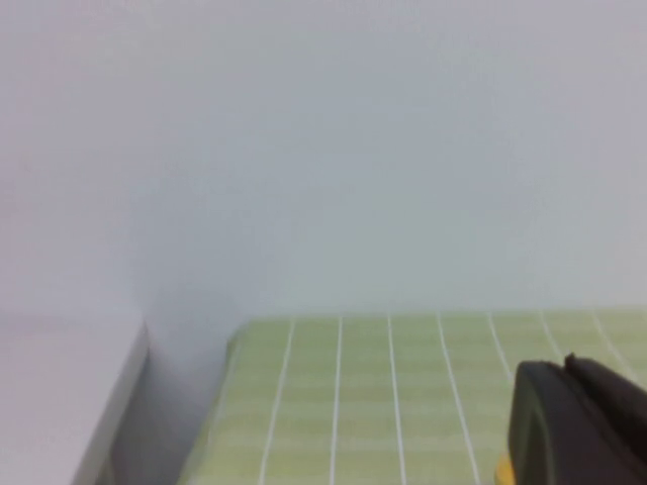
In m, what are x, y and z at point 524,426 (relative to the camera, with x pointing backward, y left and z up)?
(-0.104, -0.034, -0.029)

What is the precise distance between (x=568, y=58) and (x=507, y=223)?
0.15 m

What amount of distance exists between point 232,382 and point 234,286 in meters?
0.12

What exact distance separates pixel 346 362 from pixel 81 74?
345mm

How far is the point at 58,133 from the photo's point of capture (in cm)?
56.6

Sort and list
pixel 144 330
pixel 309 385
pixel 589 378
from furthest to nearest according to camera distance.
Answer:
pixel 144 330 → pixel 309 385 → pixel 589 378

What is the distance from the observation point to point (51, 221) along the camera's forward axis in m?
0.61

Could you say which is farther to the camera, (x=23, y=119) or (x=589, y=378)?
(x=23, y=119)

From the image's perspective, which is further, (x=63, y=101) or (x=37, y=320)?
(x=37, y=320)

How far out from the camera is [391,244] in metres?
0.59

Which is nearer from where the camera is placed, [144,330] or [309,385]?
[309,385]

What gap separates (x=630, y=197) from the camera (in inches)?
21.80

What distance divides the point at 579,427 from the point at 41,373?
1.905ft

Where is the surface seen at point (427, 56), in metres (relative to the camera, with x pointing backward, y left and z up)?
(-0.512, -0.089, 0.167)

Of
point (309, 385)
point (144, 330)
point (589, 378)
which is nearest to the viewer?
point (589, 378)

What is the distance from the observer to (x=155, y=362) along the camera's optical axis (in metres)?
0.67

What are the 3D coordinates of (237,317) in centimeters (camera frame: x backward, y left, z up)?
(-64.1, 8.7, -6.5)

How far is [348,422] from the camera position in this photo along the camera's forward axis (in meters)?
0.48

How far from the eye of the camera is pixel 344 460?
440 millimetres

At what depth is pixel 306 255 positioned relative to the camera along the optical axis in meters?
0.60

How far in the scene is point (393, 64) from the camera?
51.7cm

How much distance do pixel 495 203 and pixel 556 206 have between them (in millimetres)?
54

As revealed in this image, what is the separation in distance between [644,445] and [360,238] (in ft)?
1.67
